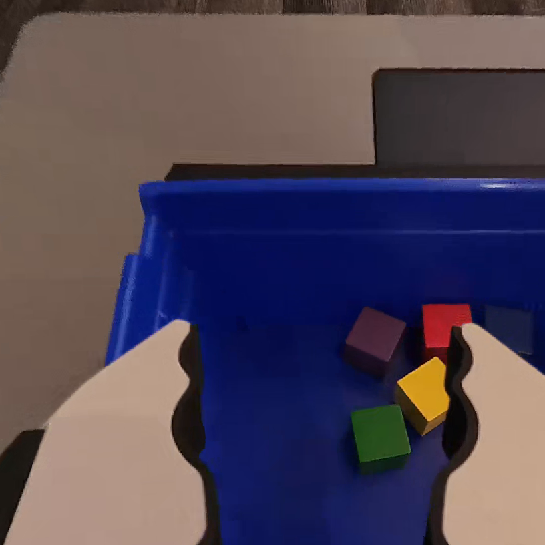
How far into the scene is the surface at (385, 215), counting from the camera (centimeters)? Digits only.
23.2
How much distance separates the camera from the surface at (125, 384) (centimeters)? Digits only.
10.3
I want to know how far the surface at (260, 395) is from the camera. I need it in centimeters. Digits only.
28.0
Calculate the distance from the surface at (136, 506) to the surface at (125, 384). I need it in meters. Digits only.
0.032
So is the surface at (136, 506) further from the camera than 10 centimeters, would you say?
no
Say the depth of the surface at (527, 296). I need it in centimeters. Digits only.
26.6
